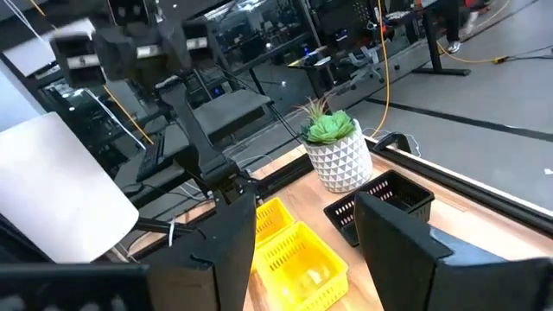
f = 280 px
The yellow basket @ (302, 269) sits four hundred thirty-one millimetres from the gripper's fingertips.
